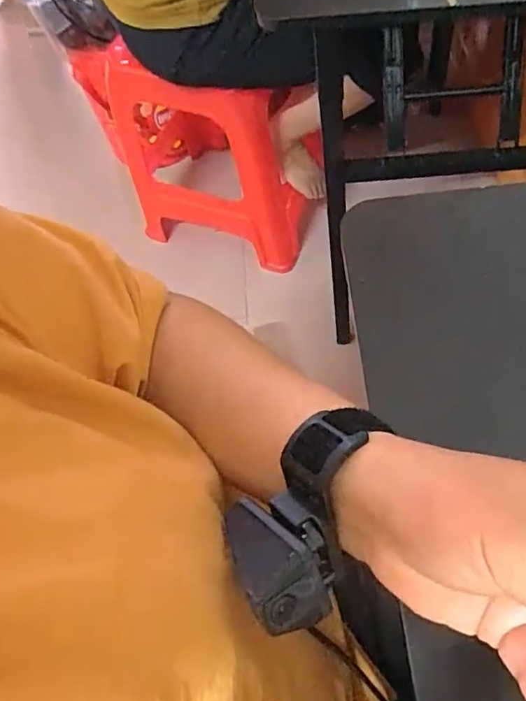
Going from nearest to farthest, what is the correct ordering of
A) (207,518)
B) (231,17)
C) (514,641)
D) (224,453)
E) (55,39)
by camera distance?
(514,641), (207,518), (224,453), (231,17), (55,39)

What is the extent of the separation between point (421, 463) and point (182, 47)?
85.0cm

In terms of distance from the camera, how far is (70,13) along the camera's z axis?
1057mm

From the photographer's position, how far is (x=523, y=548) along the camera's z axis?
0.570ft

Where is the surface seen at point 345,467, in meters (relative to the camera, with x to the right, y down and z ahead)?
(0.037, 0.049, 0.228)

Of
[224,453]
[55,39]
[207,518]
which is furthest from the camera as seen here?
[55,39]

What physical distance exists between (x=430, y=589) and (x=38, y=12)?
4.246 feet

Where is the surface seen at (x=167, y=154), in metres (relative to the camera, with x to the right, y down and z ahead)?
(-0.223, -0.499, 1.406)

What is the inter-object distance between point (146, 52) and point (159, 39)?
6.1cm

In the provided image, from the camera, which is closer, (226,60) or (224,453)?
(224,453)

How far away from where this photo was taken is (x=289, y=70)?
86.6 centimetres

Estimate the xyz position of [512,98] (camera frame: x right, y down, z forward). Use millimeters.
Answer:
(340, -340, 669)

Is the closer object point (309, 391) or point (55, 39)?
point (309, 391)

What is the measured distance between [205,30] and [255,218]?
1.388ft

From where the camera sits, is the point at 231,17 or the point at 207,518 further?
the point at 231,17

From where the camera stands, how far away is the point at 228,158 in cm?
144.5

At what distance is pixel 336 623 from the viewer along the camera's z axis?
359 mm

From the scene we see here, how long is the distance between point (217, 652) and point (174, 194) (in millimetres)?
1115

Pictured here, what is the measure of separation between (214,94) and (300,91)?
15.8cm

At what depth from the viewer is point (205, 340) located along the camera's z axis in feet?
1.097

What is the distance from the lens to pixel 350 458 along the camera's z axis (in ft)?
0.752

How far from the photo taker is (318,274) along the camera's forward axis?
49.52 inches

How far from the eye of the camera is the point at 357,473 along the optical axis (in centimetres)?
22.4
